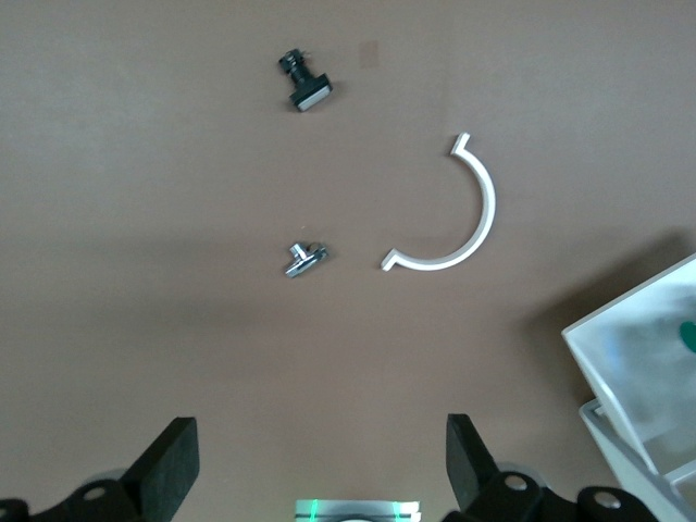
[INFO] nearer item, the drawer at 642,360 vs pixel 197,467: pixel 197,467
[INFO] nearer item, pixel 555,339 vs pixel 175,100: pixel 175,100
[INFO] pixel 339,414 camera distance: 615 mm
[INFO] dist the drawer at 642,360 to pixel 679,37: 394 mm
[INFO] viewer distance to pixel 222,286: 566 mm
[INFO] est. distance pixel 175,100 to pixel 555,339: 592 mm
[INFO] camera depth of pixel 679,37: 498 mm
